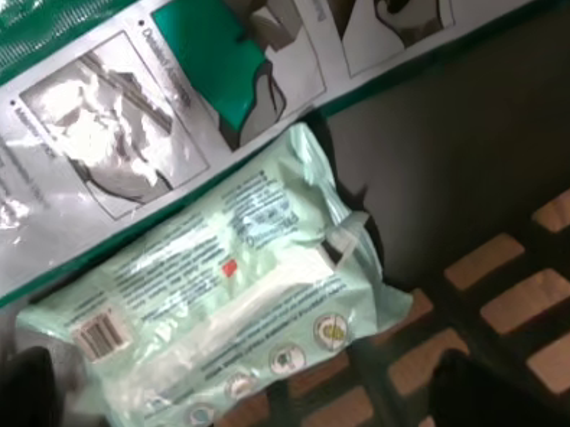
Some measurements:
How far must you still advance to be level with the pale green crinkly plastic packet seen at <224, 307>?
Close to 63 millimetres.

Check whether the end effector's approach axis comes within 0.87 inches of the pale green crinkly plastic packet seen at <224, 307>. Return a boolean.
False

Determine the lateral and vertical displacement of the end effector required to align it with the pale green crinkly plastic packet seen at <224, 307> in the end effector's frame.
It's 5 millimetres to the left and 32 millimetres down in the gripper's frame.

